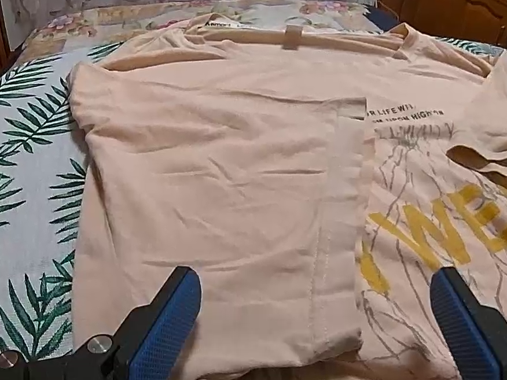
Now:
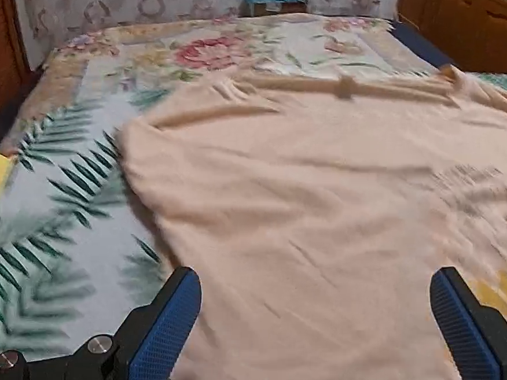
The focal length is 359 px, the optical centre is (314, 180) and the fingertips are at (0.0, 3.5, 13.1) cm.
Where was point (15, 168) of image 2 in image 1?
out of view
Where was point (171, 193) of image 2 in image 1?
[106, 116]
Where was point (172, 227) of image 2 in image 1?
[99, 141]
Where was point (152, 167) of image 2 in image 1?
[94, 98]
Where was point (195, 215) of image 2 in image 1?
[122, 133]
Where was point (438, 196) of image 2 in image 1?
[373, 129]
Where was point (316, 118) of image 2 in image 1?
[260, 63]
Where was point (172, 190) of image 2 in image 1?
[108, 115]
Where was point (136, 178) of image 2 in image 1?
[78, 106]
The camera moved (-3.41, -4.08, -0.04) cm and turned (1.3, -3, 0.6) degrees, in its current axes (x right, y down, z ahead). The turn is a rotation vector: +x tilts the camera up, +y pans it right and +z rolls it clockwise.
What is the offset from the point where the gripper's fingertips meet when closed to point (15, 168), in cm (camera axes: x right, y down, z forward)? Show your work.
Same point in image 1: out of view, so can't triangulate
Depth by eye ≈ 21.3 cm
Right of the camera ≈ -24.1 cm
Down from the camera ≈ -1.0 cm
From the fingertips = (right, down, depth) - fingertips = (-24.1, -1.0, 21.3) - (0.0, 3.5, 13.1) = (-24.1, -4.5, 8.2) cm
Between the fingers? no
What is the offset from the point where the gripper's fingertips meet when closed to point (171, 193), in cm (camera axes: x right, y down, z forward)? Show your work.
Same point in image 1: (106, 116)
Lens distortion: too large to triangulate
Depth by eye ≈ 19.3 cm
Right of the camera ≈ -8.2 cm
Down from the camera ≈ 0.7 cm
From the fingertips = (right, down, depth) - fingertips = (-8.2, 0.7, 19.3) - (0.0, 3.5, 13.1) = (-8.2, -2.8, 6.2) cm
Between the fingers? no
